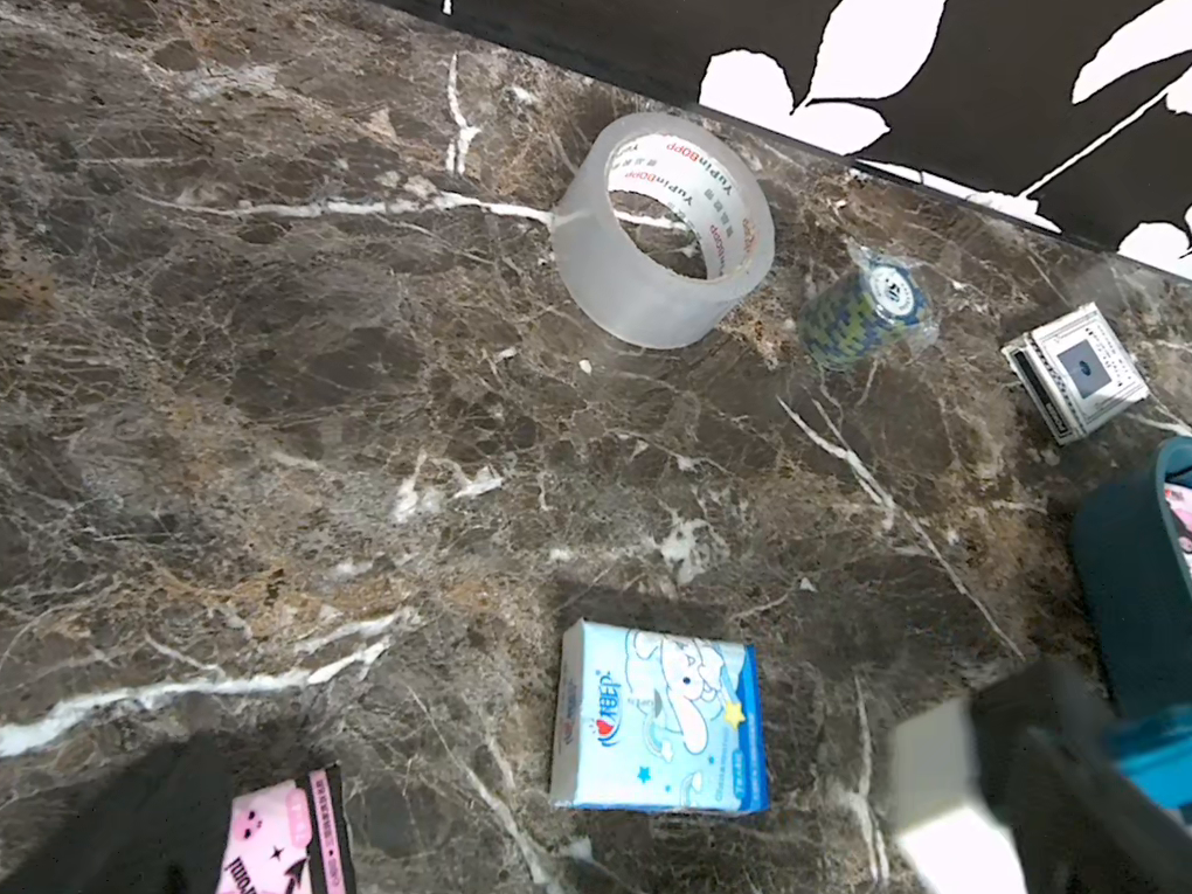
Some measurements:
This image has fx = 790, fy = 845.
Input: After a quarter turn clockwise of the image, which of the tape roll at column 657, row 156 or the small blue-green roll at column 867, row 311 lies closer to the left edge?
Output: The small blue-green roll.
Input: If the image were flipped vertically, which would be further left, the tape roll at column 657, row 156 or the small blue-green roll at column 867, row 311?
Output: The tape roll.
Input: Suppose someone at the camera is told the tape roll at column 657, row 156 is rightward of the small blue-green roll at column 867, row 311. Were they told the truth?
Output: No.
